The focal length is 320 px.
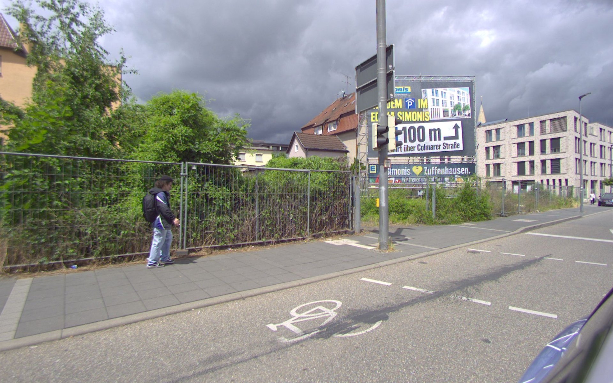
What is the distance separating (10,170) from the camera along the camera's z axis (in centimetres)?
554

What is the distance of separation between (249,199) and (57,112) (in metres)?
4.27

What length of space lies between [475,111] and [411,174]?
489 centimetres

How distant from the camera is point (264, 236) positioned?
8107 mm

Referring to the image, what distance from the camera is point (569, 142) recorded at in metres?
51.7

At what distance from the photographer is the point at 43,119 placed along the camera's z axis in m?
5.81

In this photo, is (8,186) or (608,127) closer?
(8,186)

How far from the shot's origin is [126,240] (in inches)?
250

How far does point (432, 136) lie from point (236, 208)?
518 inches

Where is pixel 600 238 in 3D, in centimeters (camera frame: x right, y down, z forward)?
(926, 151, 985)

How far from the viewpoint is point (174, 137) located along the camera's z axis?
7.26 m

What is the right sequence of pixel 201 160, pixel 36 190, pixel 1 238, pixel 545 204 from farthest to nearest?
pixel 545 204 > pixel 201 160 > pixel 36 190 > pixel 1 238

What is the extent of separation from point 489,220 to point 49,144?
15.4m

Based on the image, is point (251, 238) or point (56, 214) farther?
point (251, 238)

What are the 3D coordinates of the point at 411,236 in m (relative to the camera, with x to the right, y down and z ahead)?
(3.35, 1.43, 9.75)

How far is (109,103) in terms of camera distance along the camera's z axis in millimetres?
8992

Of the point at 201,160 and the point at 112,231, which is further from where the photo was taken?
the point at 201,160

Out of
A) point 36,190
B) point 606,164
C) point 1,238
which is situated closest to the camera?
point 1,238

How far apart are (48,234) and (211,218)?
294 cm

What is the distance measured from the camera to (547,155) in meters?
54.3

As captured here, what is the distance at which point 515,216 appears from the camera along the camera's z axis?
1625 cm

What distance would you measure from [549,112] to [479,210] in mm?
54056

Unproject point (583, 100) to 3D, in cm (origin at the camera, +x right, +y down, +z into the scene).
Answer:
(2000, -597, 2252)
